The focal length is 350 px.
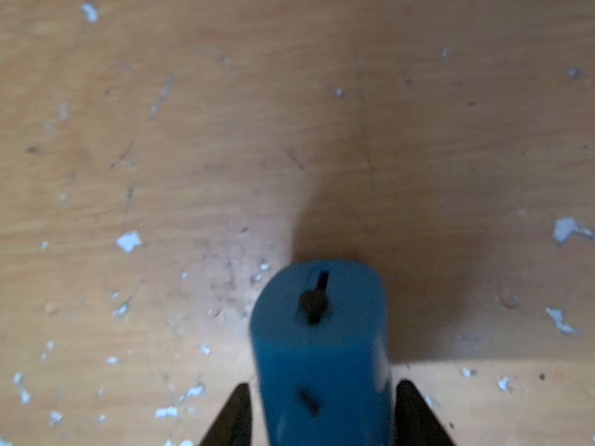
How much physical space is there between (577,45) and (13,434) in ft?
0.714

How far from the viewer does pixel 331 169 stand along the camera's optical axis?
0.293ft

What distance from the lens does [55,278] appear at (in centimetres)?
11.7

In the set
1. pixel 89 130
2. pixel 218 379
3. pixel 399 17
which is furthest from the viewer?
pixel 218 379

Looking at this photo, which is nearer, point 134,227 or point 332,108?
point 332,108

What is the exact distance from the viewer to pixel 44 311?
122 mm

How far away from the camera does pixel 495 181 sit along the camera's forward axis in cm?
8.4

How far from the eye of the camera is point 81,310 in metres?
0.120

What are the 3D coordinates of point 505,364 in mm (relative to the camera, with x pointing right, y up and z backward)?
(59, -37, -101)

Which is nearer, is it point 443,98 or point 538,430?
point 443,98

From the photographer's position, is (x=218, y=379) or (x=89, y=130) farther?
(x=218, y=379)

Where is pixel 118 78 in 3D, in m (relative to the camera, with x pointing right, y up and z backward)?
(-0.045, 0.035, -0.090)

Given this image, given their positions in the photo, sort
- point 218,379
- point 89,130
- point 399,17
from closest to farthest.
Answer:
point 399,17 < point 89,130 < point 218,379

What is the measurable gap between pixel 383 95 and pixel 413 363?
7.2 cm

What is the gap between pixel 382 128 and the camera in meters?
0.084

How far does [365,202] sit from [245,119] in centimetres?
3.6

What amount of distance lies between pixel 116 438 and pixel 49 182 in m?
0.093

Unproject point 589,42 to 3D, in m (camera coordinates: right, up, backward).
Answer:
(0.062, 0.036, -0.070)

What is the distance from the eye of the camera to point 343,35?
7.8 centimetres

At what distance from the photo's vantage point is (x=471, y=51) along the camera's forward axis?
0.245 ft

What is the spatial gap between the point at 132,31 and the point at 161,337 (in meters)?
0.085

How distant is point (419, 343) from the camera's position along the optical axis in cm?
10.3

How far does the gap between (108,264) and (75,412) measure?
64 mm
